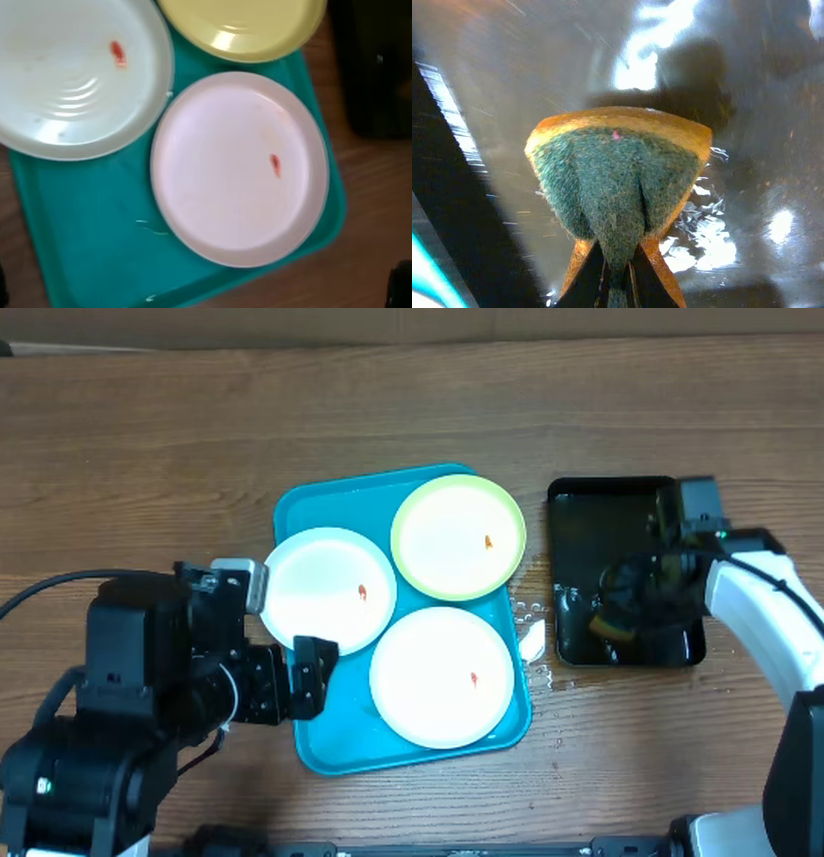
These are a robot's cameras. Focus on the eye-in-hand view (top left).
axial distance tip to the tray @ x=98, y=258: 7.4 inches
sideways alignment to the tray @ x=98, y=258: left: 3.3 inches
